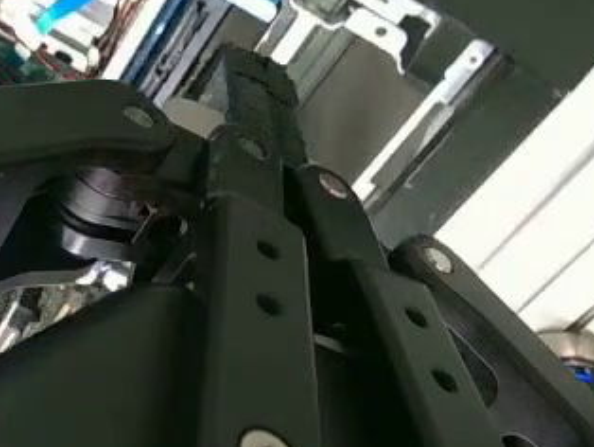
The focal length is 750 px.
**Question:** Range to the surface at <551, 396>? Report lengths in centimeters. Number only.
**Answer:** 10.8

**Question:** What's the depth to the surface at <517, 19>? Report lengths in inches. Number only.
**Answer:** 7.5

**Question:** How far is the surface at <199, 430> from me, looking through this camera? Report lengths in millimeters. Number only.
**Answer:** 66

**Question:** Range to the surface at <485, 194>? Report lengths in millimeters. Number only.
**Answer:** 434

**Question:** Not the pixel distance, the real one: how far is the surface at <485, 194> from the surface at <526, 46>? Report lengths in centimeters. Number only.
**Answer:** 24.7

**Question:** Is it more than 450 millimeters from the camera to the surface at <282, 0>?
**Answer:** no

